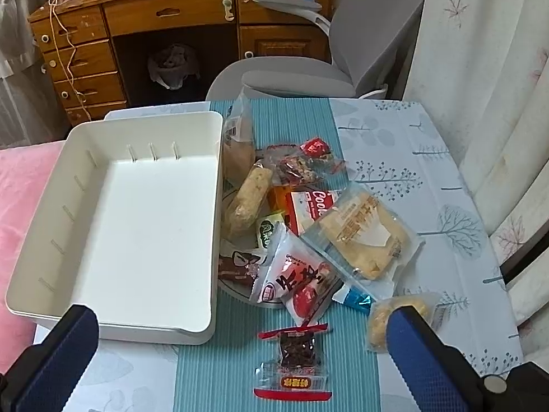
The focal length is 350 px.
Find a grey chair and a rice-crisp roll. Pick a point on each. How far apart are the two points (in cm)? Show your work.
Grey chair: pixel (359, 16), depth ≈ 78.5 cm
Rice-crisp roll: pixel (248, 200), depth ≈ 44.2 cm
Offset in the image plane ≈ 59.8 cm
Depth offset = 78.5 - 44.2 = 34.3 cm
Total distance = √(offset in the image plane² + depth offset²) = √(59.8² + 34.3²) = 68.9 cm
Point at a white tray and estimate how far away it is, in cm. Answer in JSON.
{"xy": [129, 224], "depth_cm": 49.7}
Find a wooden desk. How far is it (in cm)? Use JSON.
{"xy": [179, 10], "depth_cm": 109.6}
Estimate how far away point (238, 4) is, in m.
1.073
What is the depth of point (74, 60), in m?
1.222
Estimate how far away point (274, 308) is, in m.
0.411
